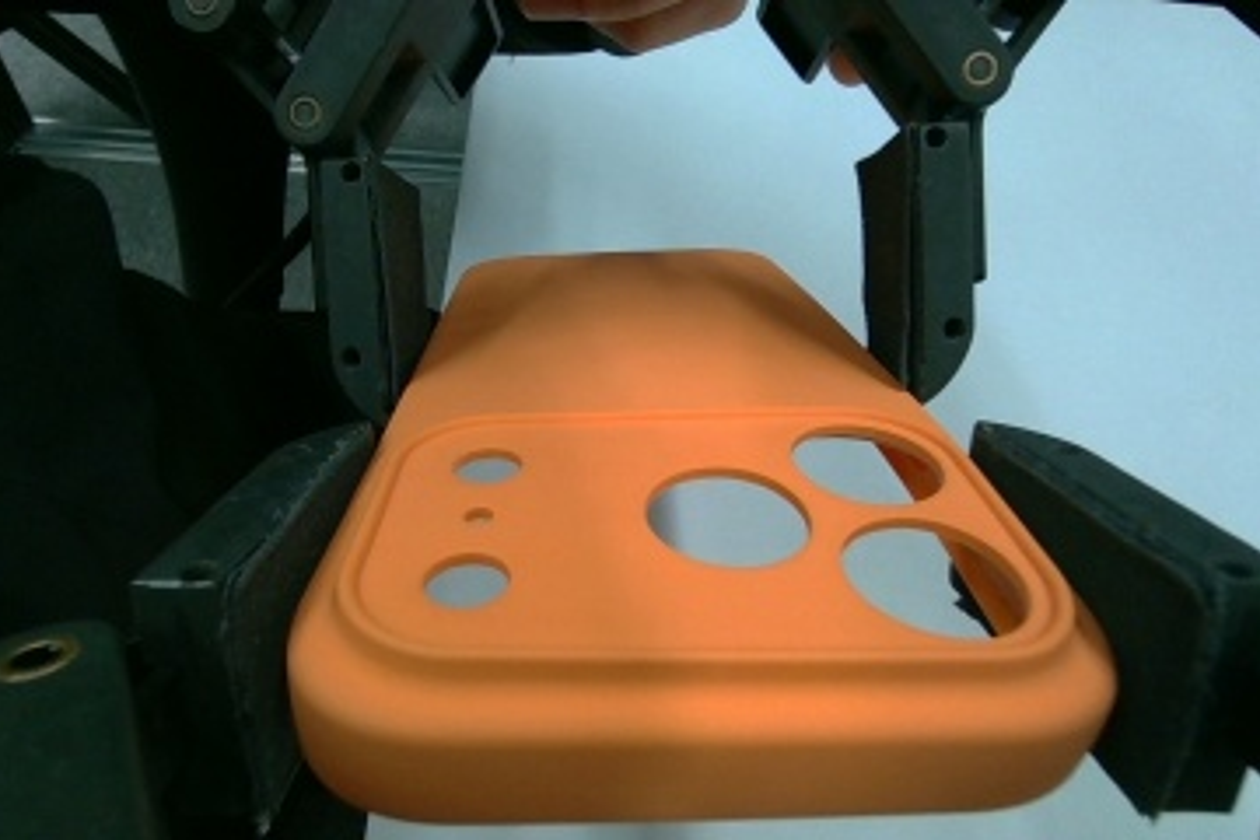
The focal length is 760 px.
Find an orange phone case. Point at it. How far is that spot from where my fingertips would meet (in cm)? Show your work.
Where the fingertips would meet: pixel (664, 463), depth ≈ 11.2 cm
Orange phone case: pixel (649, 687), depth ≈ 5.8 cm
Forward = object depth - fingertip depth = 5.8 - 11.2 = -5.4 cm
Right of the fingertips ≈ -0.5 cm
Down from the fingertips ≈ 1.4 cm
Straight-line distance = √(forward² + right² + down²) = √((-5.4)² + (-0.5)² + 1.4²) = 5.6 cm
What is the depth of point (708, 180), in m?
0.317
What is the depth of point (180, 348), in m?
0.298
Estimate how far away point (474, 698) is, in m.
0.057
